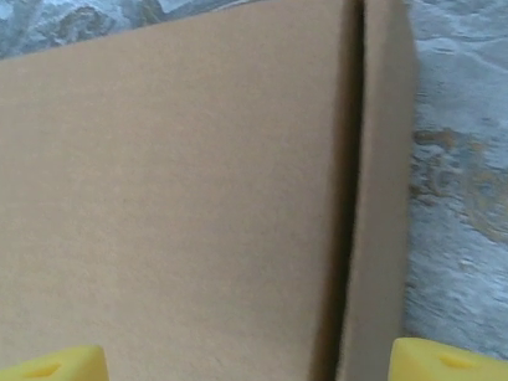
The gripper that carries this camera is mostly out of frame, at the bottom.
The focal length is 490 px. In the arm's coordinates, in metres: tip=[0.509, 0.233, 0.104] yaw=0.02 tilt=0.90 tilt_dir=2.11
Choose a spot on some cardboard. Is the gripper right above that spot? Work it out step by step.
Cardboard: at (139, 192)
Going straight down, the gripper lands at: (308, 358)
Error right in the image ≈ -0.056 m
Error up in the image ≈ 0.050 m
Image right, in the arm's axes = (cos(yaw), sin(yaw)) = (cos(0.02), sin(0.02)) = (1.000, 0.020)
Image up, in the arm's axes = (-sin(yaw), cos(yaw)) = (-0.020, 1.000)
Move = error right × image right + error up × image up = -0.056 × (1.000, 0.020) + 0.050 × (-0.020, 1.000) = (-0.057, 0.049) m
New position = tip + move = (0.509, 0.233) + (-0.057, 0.049) = (0.452, 0.282) m
Length of the move = √((-0.057)² + 0.049²) = 0.075 m
Lined up (within 0.02 m)? 0.075 ≥ 0.02, so no
